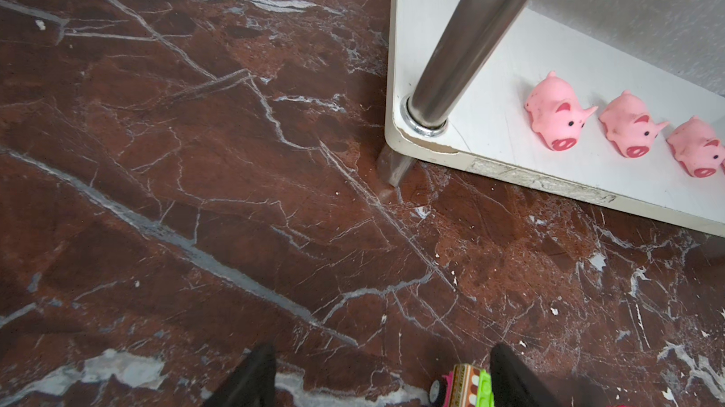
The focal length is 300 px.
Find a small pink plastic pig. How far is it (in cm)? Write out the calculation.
Pixel: (559, 116)
Edge pixels: (531, 92), (580, 133)
Size in pixels = √((580 - 531)² + (133 - 92)²) = 64 px
Real size ≈ 4.1 cm
Depth = focal length × real size / size in pixels = 300 × 4.1 / 64 = 19.2 cm
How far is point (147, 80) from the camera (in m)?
0.204
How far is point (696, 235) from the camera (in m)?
0.342
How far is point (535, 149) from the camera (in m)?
0.205
